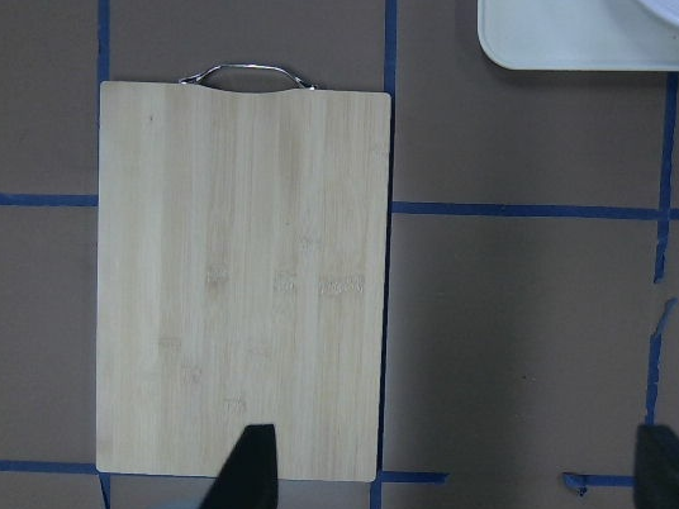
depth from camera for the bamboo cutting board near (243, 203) 0.494m
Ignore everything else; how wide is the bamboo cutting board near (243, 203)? 0.242m
